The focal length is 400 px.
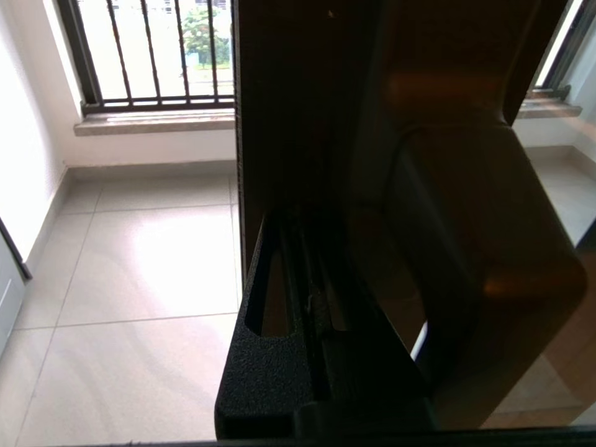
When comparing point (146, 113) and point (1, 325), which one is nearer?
point (1, 325)

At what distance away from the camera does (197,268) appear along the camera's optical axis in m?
1.453

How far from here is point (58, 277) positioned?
1.366 metres

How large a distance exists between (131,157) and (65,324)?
84.1 centimetres

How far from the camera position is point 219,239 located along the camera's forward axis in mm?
1568

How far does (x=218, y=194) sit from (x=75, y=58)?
0.813 metres

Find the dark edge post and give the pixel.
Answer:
(300,123)

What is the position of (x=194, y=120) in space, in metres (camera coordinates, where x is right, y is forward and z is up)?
(-0.465, 1.722, 0.453)

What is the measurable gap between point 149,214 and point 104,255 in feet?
0.870

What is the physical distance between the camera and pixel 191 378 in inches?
45.11

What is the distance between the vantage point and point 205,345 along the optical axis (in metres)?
1.228

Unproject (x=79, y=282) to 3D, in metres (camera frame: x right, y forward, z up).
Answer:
(-0.788, 1.356, -0.215)

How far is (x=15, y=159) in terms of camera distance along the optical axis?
1.302 meters

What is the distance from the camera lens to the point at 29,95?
4.723 feet

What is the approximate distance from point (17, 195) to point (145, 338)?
0.683m

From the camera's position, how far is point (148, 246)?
1.508 meters

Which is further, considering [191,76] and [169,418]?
[191,76]
